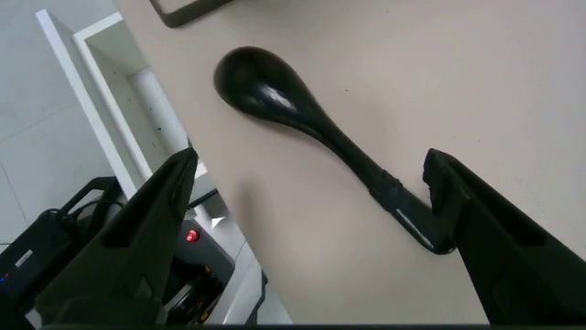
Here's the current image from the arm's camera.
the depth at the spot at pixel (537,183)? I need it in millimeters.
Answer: Around 171 millimetres
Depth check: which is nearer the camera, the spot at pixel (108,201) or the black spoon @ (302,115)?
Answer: The black spoon @ (302,115)
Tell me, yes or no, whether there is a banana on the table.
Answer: No, there is no banana on the table.
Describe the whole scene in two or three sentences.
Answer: A glossy black spoon lies on a pale, beige-looking tabletop, with the dark fingers of a gripper at the left and right edges of the view. Past the table's edge on the left are a white open box or drawer-like container and some black equipment with a red button, above a grey tiled floor.
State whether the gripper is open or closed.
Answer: The gripper is open.
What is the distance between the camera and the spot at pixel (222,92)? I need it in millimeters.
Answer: Around 170 millimetres
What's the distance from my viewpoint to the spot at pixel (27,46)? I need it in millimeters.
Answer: Around 1044 millimetres
